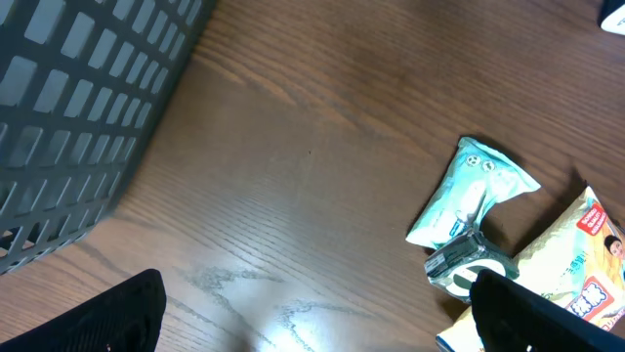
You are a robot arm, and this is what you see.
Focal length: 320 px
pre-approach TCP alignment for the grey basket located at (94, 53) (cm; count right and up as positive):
[-13.4, 5.6]
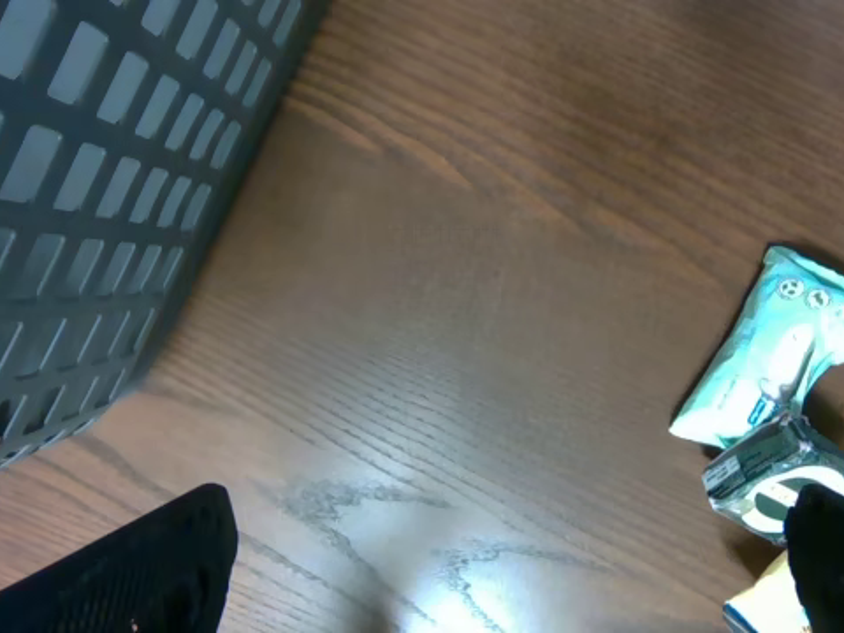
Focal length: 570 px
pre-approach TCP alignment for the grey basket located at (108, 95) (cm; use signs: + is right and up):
[-13.4, 5.6]
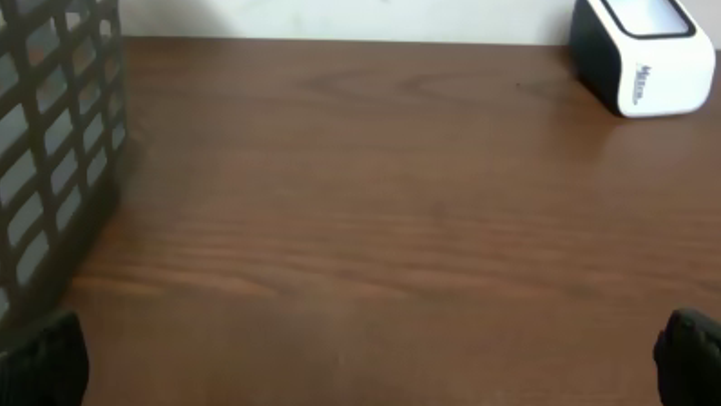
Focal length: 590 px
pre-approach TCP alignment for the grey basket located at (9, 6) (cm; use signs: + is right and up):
[-14.3, 1.6]
